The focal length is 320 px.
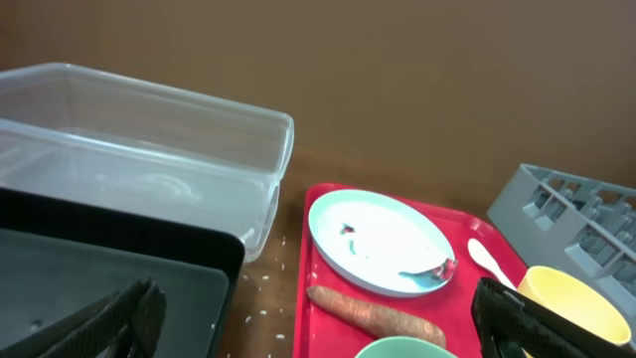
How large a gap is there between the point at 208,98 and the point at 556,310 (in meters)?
0.451

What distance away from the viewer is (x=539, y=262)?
44.3 centimetres

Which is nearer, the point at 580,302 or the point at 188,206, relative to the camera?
the point at 580,302

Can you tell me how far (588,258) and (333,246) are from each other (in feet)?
1.028

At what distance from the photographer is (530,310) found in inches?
2.80

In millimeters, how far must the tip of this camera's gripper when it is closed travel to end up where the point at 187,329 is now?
212

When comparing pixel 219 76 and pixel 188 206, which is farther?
pixel 219 76

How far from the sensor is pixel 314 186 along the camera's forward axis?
1.544ft

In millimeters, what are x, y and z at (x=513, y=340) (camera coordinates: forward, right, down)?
(77, 47, 39)

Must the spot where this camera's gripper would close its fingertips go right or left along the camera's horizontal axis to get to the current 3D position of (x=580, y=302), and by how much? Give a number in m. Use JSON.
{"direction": "right", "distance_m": 0.237}

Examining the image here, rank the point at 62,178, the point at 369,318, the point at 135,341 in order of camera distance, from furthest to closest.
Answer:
the point at 62,178, the point at 369,318, the point at 135,341

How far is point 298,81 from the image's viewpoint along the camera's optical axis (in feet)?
1.867

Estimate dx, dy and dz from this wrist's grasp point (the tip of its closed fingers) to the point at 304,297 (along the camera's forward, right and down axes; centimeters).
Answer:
(21.0, -1.2, 7.8)

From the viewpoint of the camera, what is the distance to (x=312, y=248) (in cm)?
37.7

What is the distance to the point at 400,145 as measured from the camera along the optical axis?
0.630m

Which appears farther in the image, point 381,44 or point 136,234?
point 381,44

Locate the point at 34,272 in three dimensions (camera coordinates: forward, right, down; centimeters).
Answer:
(26.8, -23.8, 7.8)

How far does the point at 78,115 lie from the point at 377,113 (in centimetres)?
46.9

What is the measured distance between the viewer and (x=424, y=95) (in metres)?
0.581

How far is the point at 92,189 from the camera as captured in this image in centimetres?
36.9

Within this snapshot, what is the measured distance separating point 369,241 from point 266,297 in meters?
0.158

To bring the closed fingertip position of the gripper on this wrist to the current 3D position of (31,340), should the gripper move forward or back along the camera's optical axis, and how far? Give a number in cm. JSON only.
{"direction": "back", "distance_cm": 3.6}

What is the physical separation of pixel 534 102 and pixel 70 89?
74.5cm

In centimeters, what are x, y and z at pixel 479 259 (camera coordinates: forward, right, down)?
(42.3, 21.2, 10.4)

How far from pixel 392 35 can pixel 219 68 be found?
299mm

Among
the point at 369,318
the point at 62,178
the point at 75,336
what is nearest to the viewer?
the point at 75,336

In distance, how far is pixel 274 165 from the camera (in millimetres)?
468
